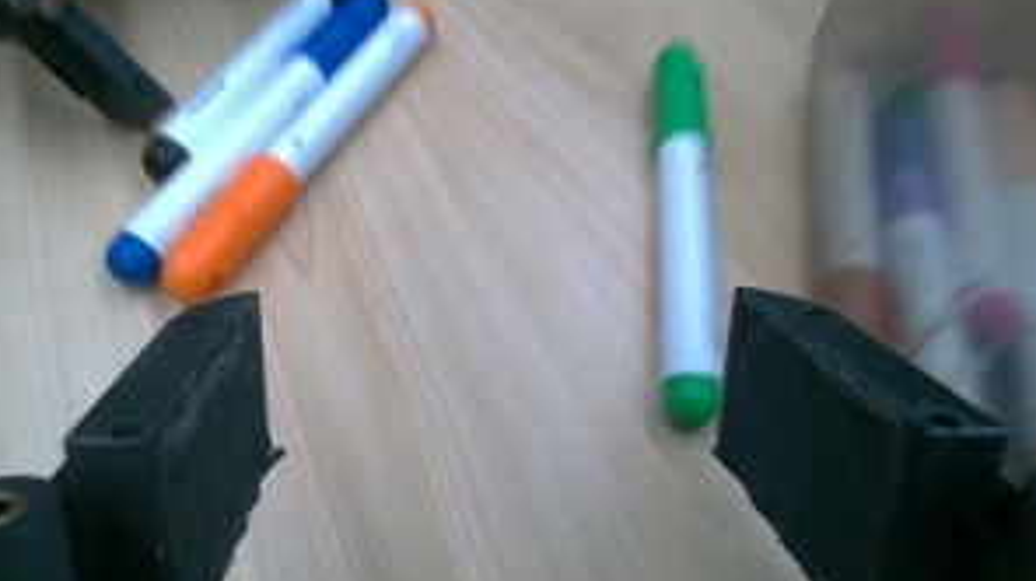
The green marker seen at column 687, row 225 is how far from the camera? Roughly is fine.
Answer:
21 cm.
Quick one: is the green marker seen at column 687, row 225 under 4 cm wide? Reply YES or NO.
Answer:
YES.
